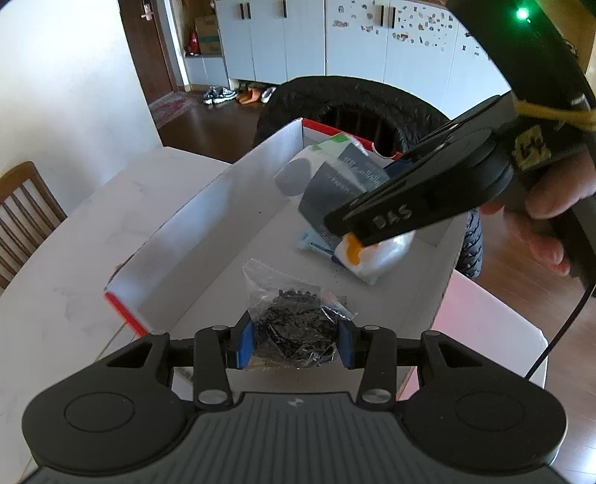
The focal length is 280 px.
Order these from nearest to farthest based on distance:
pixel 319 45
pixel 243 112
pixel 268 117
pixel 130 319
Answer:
pixel 130 319 < pixel 268 117 < pixel 319 45 < pixel 243 112

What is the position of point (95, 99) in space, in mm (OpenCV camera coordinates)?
(-778, -583, 764)

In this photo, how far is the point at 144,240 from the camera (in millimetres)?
349

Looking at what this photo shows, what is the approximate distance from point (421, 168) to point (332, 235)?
0.10 m

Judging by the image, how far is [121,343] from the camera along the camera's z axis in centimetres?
26.4

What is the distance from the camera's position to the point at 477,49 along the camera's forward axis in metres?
0.97

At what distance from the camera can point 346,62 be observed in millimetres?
1518

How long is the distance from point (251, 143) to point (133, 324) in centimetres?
182.3

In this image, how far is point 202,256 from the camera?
27.0 centimetres

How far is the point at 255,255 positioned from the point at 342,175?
16.6cm

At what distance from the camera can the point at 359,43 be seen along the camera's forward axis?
1351 mm

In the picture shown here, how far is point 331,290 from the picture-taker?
0.29m

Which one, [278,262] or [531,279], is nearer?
[278,262]

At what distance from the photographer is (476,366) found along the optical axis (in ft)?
0.21

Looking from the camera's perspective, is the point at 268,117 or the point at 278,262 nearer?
the point at 278,262

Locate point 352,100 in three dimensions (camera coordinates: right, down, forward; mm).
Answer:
(123, -313, 521)

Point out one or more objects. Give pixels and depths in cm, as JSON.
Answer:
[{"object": "box", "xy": [209, 208], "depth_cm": 25.0}]

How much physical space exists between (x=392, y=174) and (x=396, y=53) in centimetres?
164.9
